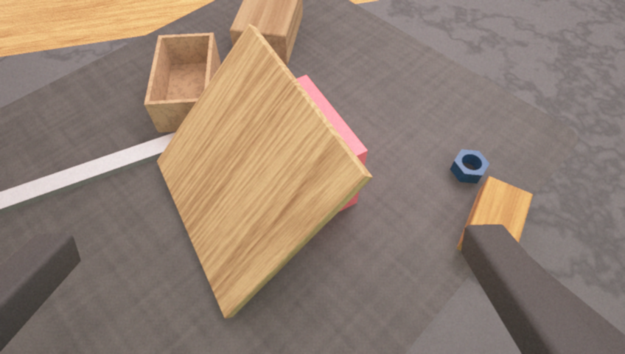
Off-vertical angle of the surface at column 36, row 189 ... 90°
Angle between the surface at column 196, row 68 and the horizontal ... 0°
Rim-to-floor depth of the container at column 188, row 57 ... 1.0 inches
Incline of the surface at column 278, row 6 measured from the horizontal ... 0°
